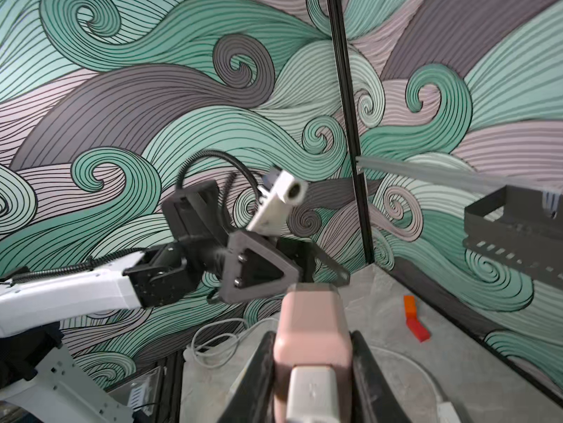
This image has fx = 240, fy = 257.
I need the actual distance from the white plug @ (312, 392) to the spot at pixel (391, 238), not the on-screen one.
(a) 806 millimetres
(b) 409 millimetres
a
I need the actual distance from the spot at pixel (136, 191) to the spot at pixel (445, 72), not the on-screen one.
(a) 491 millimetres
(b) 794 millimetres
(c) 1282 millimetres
b
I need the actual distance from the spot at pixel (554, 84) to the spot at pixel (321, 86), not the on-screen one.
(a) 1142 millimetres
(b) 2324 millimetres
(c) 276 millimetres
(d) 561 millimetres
d
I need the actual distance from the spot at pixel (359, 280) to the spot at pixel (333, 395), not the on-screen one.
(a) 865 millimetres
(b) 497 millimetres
a
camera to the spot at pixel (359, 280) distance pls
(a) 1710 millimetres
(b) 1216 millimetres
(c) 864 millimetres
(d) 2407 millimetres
c
